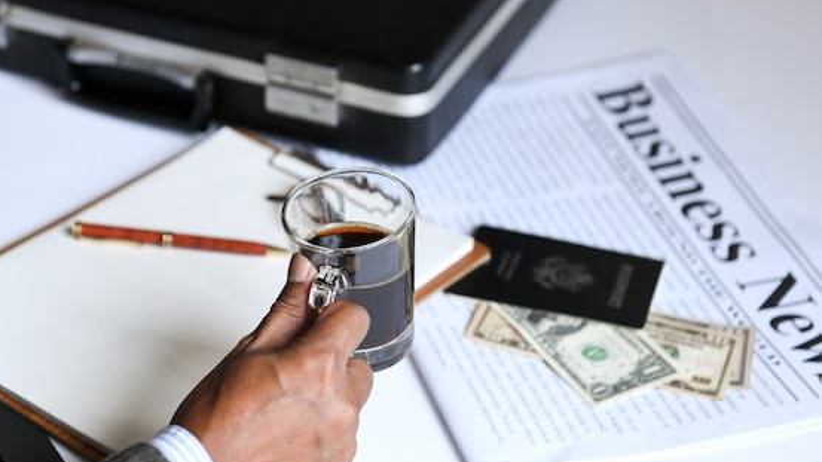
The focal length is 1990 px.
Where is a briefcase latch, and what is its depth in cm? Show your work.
Location: (302, 89)
Opposite edges: (266, 70), (338, 110)
Size in the image = √((338 - 266)² + (110 - 70)²) = 82 px
Physical size ≈ 5.6 cm
Distance from the camera = focal length × physical size / size in the image = 1990 × 5.6 / 82 = 135.9 cm
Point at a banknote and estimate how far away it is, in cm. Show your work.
Location: (593, 354)
Opposite edges: (494, 305), (675, 379)
Size in the image = √((675 - 494)² + (379 - 305)²) = 196 px
Physical size ≈ 11.8 cm
Distance from the camera = focal length × physical size / size in the image = 1990 × 11.8 / 196 = 119.8 cm
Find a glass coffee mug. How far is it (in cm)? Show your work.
Location: (360, 251)
Opposite edges: (330, 171), (399, 360)
Size in the image = √((399 - 330)² + (360 - 171)²) = 201 px
Physical size ≈ 11.9 cm
Distance from the camera = focal length × physical size / size in the image = 1990 × 11.9 / 201 = 117.8 cm
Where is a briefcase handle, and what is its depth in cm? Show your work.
Location: (136, 86)
Opposite edges: (58, 64), (210, 107)
Size in the image = √((210 - 58)² + (107 - 64)²) = 158 px
Physical size ≈ 11.2 cm
Distance from the camera = focal length × physical size / size in the image = 1990 × 11.2 / 158 = 141.1 cm
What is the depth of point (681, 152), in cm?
138.2
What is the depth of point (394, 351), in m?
1.192
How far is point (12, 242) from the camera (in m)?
1.300
